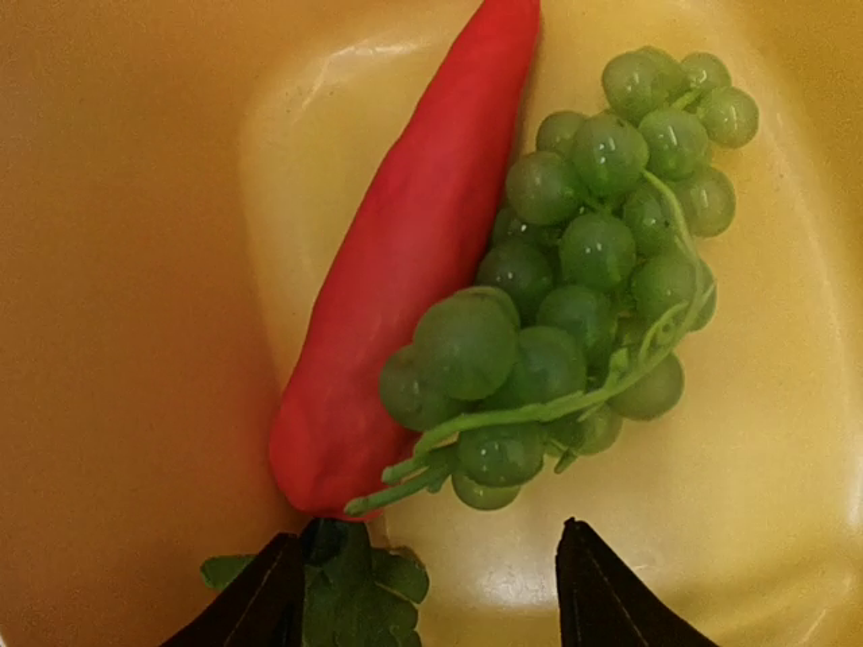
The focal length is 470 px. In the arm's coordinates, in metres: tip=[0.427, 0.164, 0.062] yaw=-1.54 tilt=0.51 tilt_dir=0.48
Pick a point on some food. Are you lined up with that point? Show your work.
Food: pixel (603, 275)
Spot straight below the gripper: (460, 483)
Offset right in the image ≈ 0.038 m
Offset up in the image ≈ 0.061 m
Image right, in the arm's axes = (cos(yaw), sin(yaw)) = (cos(-1.54), sin(-1.54)) = (0.031, -1.000)
Image up, in the arm's axes = (-sin(yaw), cos(yaw)) = (1.000, 0.031)
Move = offset right × image right + offset up × image up = 0.038 × (0.031, -1.000) + 0.061 × (1.000, 0.031) = (0.062, -0.036) m
Target = tip + move = (0.427, 0.164) + (0.062, -0.036) = (0.489, 0.128) m
Length of the move = √(0.062² + (-0.036)²) = 0.072 m
Lined up (within 0.02 m)? 0.072 ≥ 0.02, so no
